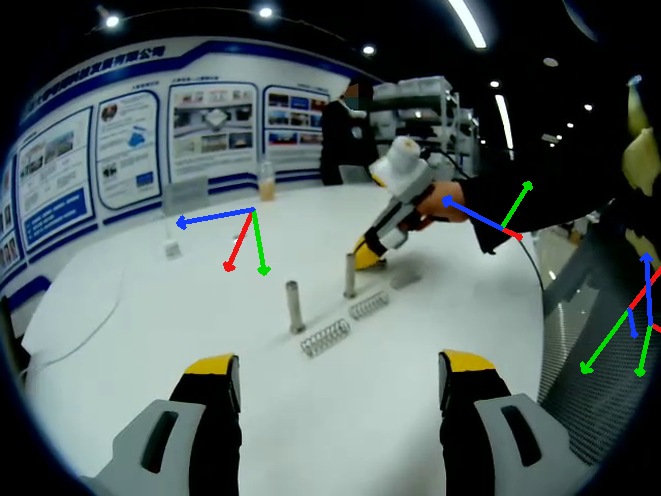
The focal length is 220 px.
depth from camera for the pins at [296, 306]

Approximately 20.7 centimeters.

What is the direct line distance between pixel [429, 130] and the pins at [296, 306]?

Approximately 270.8 centimeters.

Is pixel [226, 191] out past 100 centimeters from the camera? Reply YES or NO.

YES.

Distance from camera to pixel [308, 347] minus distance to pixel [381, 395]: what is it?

Approximately 4.9 centimeters.

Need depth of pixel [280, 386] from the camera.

Approximately 15.6 centimeters.

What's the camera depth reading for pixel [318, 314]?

Approximately 24.7 centimeters.

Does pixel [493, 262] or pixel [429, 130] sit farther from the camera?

Pixel [429, 130].

